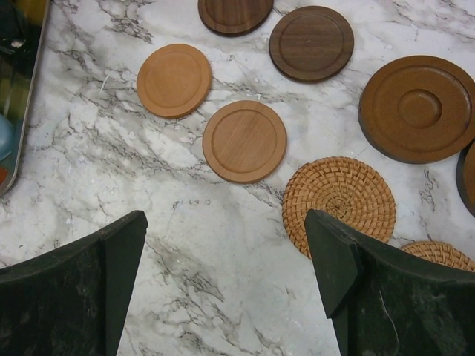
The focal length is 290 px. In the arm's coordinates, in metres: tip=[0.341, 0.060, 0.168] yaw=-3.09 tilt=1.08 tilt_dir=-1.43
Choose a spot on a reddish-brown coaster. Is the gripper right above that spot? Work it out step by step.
Reddish-brown coaster: at (416, 115)
Spot straight below the gripper: (254, 225)
Gap right in the image ≈ 0.164 m
Gap up in the image ≈ 0.105 m
Image right, in the arm's axes = (cos(yaw), sin(yaw)) = (cos(-3.09), sin(-3.09)) = (-0.999, -0.052)
Image up, in the arm's axes = (-sin(yaw), cos(yaw)) = (0.052, -0.999)
Move = gap right × image right + gap up × image up = 0.164 × (-0.999, -0.052) + 0.105 × (0.052, -0.999) = (-0.158, -0.113) m
Target = tip + move = (0.341, 0.060) + (-0.158, -0.113) = (0.183, -0.053) m
Distance to move = √((-0.158)² + (-0.113)²) = 0.194 m
Lined up (within 0.02 m)? 0.194 ≥ 0.02, so no
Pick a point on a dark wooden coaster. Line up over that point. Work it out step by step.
Dark wooden coaster: at (312, 41)
Spot straight below the gripper: (254, 225)
Gap right in the image ≈ 0.068 m
Gap up in the image ≈ 0.196 m
Image right, in the arm's axes = (cos(yaw), sin(yaw)) = (cos(-3.09), sin(-3.09)) = (-0.999, -0.052)
Image up, in the arm's axes = (-sin(yaw), cos(yaw)) = (0.052, -0.999)
Move = gap right × image right + gap up × image up = 0.068 × (-0.999, -0.052) + 0.196 × (0.052, -0.999) = (-0.058, -0.199) m
Target = tip + move = (0.341, 0.060) + (-0.058, -0.199) = (0.283, -0.139) m
Distance to move = √((-0.058)² + (-0.199)²) = 0.207 m
Already lined up (within 0.02 m)? 0.207 ≥ 0.02, so no
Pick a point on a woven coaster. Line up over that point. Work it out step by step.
Woven coaster: at (342, 187)
Spot straight below the gripper: (254, 225)
Gap right in the image ≈ 0.088 m
Gap up in the image ≈ 0.036 m
Image right, in the arm's axes = (cos(yaw), sin(yaw)) = (cos(-3.09), sin(-3.09)) = (-0.999, -0.052)
Image up, in the arm's axes = (-sin(yaw), cos(yaw)) = (0.052, -0.999)
Move = gap right × image right + gap up × image up = 0.088 × (-0.999, -0.052) + 0.036 × (0.052, -0.999) = (-0.086, -0.041) m
Target = tip + move = (0.341, 0.060) + (-0.086, -0.041) = (0.255, 0.019) m
Distance to move = √((-0.086)² + (-0.041)²) = 0.095 m
Already lined up (within 0.02 m)? 0.095 ≥ 0.02, so no
